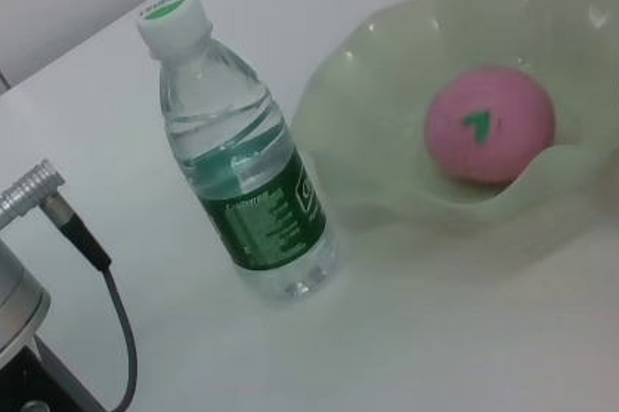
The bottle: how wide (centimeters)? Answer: 5.9 centimetres.
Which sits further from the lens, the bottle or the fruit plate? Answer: The fruit plate.
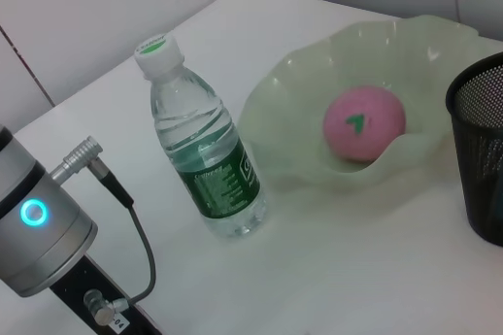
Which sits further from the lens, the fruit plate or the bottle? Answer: The fruit plate.
